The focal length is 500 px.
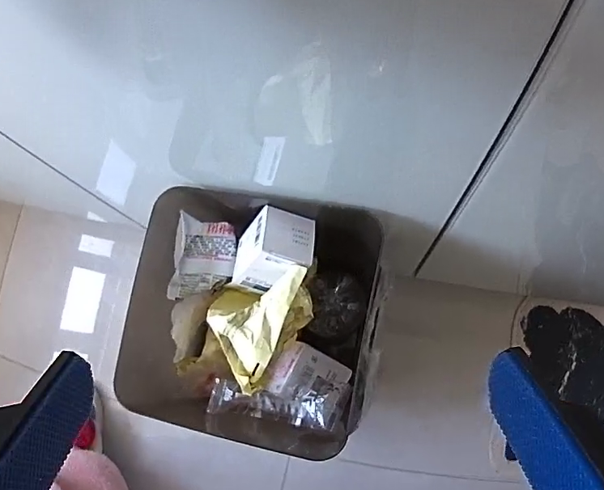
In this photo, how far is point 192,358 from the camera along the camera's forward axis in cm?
45.7

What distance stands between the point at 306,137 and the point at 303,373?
0.250 m

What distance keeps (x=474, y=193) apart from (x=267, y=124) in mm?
142

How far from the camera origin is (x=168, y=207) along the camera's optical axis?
16.52 inches

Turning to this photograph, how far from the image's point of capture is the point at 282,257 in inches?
15.38

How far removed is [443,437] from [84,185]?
594 mm

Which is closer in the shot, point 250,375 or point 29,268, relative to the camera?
point 250,375

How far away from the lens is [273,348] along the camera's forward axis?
374 mm

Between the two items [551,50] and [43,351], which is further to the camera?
[43,351]

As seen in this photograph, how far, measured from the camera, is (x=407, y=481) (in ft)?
2.205

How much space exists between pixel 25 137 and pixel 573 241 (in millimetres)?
472

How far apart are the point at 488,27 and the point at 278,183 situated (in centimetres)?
23.1

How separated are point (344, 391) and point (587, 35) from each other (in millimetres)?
391

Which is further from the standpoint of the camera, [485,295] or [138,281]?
[485,295]

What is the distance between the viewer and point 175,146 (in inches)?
13.11

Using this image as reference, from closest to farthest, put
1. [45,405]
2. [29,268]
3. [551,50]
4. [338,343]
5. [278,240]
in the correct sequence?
[45,405]
[551,50]
[278,240]
[338,343]
[29,268]

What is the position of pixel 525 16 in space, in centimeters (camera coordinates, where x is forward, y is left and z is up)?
(14.0, -7.5, 7.4)

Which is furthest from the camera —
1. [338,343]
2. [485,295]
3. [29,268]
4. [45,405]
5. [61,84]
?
[29,268]

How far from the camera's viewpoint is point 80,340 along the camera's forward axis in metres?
0.780

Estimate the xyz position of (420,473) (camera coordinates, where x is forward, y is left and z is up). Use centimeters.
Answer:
(67.3, -17.7, -34.1)

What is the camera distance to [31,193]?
25.41 inches

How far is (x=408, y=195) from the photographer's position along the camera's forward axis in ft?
1.116

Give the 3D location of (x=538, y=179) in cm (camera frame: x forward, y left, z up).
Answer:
(26.7, -13.9, 3.7)
